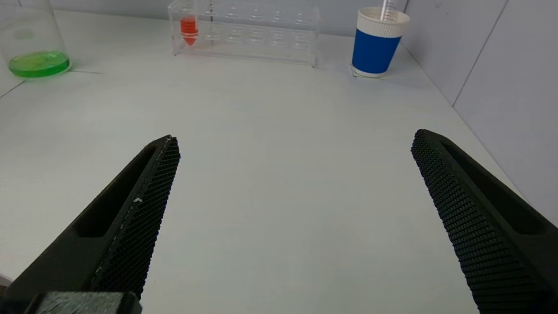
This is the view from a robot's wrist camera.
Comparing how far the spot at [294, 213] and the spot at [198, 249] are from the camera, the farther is the spot at [294, 213].
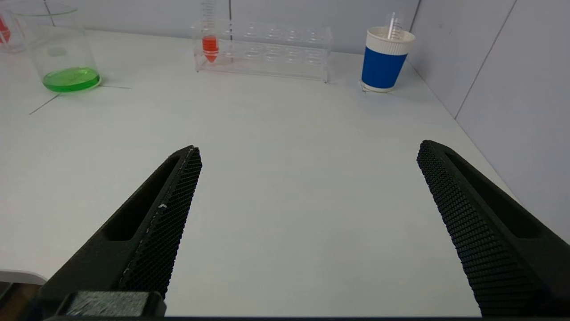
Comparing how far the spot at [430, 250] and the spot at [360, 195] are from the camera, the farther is the spot at [360, 195].
